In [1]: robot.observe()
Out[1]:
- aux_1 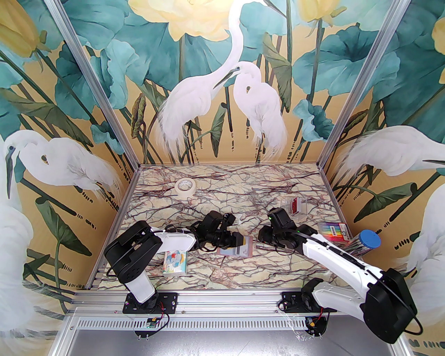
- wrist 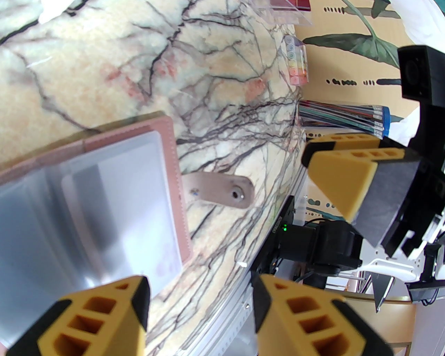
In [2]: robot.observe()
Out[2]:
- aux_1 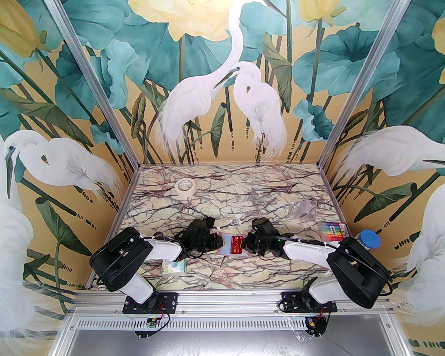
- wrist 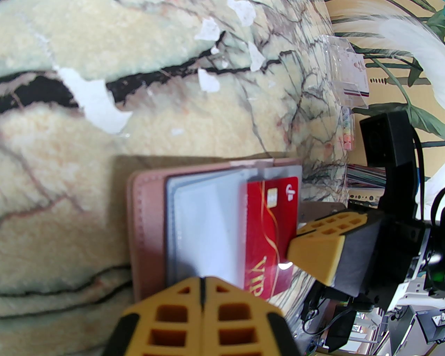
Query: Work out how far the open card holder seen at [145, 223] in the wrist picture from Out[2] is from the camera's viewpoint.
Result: 2.9 in
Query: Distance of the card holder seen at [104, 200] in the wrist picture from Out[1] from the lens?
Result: 3.6 in
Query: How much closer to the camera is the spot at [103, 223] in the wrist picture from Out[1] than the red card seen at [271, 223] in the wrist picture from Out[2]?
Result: 1.7 in
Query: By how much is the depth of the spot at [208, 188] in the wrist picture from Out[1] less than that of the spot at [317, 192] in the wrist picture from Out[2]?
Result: 4.6 in
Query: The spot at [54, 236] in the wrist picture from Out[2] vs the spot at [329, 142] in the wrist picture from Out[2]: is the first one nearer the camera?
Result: Yes
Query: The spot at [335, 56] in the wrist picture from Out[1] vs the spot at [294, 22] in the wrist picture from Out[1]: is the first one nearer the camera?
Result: No
